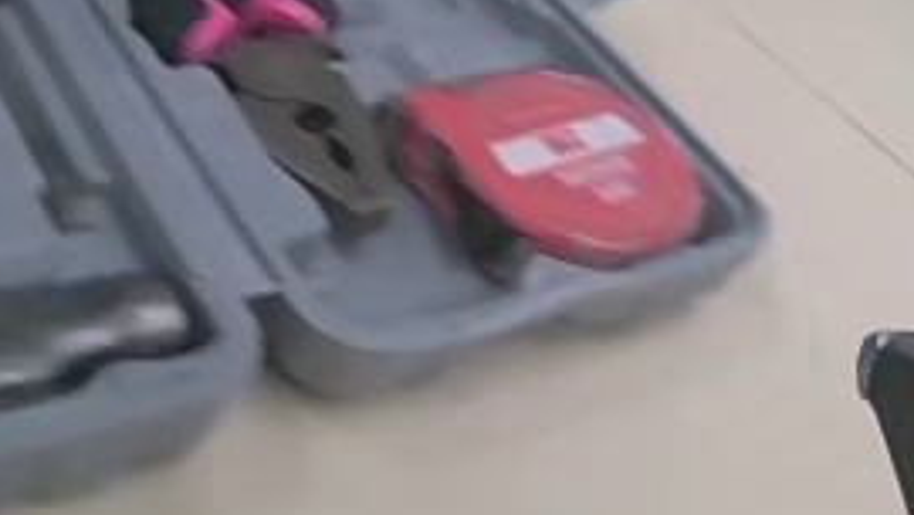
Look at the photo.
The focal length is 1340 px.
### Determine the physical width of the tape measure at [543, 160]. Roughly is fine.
6cm

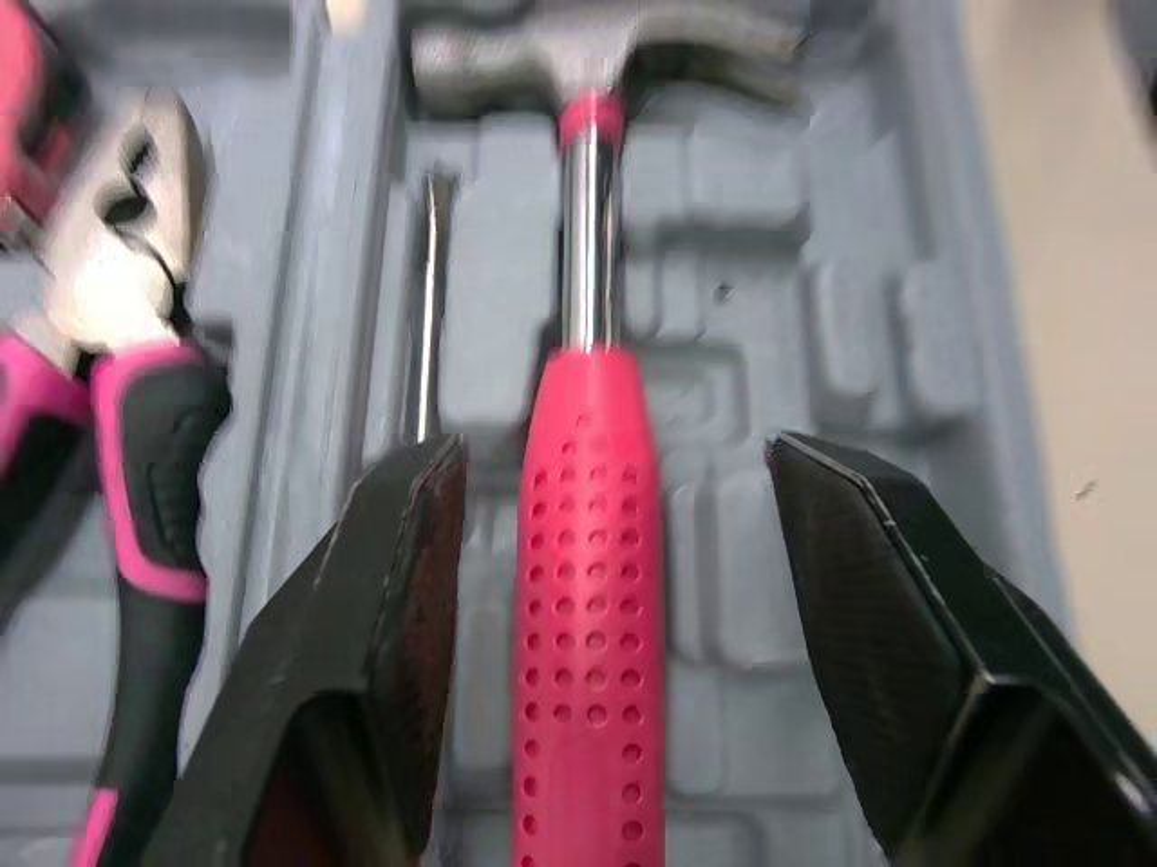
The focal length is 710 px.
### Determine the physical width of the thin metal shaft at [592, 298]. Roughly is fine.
1cm

